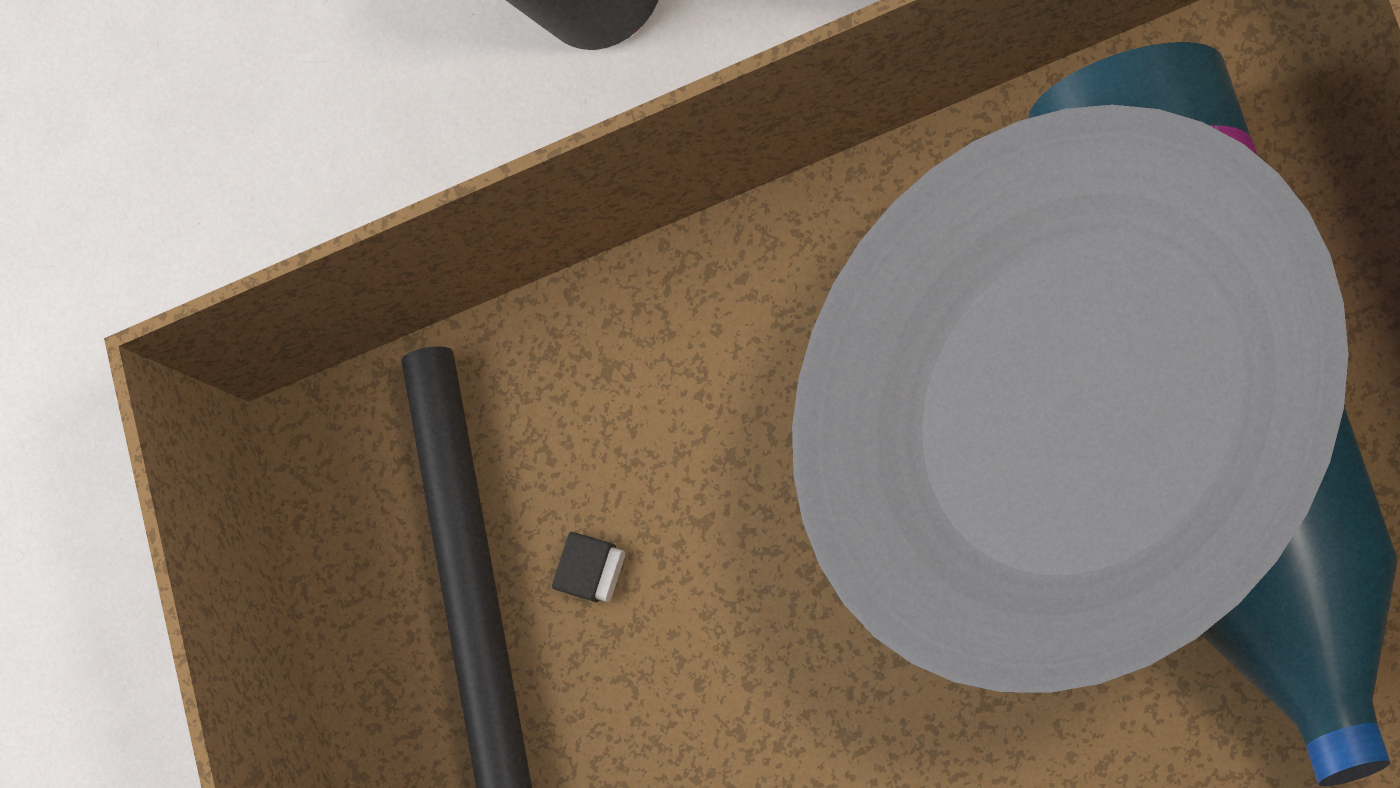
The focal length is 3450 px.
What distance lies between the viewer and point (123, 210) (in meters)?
1.74

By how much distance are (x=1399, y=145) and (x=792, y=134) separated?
0.881 feet

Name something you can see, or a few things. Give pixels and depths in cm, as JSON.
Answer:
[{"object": "plug", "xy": [588, 568], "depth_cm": 157.9}]

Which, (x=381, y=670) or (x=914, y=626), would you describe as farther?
(x=381, y=670)

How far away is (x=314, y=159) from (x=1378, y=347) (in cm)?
54.2

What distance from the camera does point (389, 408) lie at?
1650 millimetres

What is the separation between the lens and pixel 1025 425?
1423 millimetres

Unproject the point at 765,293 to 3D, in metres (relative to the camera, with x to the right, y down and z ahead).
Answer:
(0.030, -0.046, 1.585)

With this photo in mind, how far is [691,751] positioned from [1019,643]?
0.726ft

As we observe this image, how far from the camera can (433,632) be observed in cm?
161.4

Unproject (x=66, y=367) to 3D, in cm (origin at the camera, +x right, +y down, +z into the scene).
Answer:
(-31.8, -1.3, 173.3)

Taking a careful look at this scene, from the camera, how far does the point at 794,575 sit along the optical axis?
1548mm

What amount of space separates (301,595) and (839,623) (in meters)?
0.28

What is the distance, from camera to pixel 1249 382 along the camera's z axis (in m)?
1.37

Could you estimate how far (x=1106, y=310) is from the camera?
141.9 centimetres

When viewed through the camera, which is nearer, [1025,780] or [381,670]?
[1025,780]

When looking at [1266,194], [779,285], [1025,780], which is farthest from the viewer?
[779,285]

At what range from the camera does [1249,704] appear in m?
1.45
